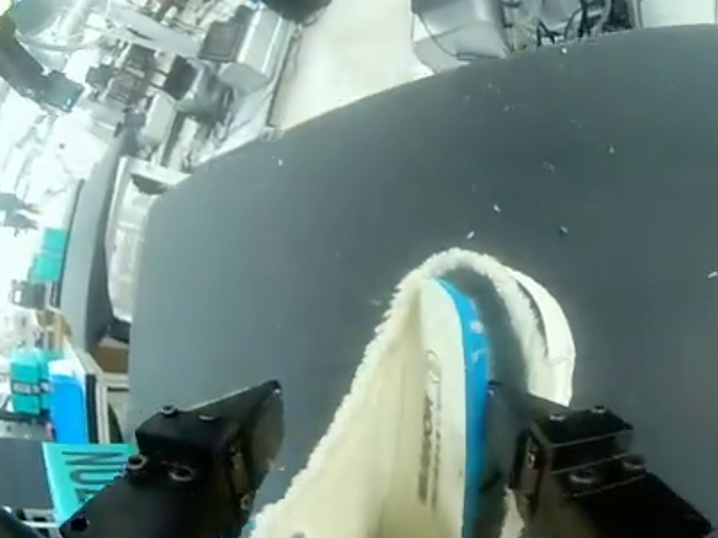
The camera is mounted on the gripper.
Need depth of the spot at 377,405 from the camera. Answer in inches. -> 5.3
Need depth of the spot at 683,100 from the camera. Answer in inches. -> 4.5
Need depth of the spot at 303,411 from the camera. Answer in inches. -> 9.3
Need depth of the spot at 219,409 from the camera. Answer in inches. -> 3.3
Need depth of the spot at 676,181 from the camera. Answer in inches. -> 4.6
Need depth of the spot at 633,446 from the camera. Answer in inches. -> 4.5
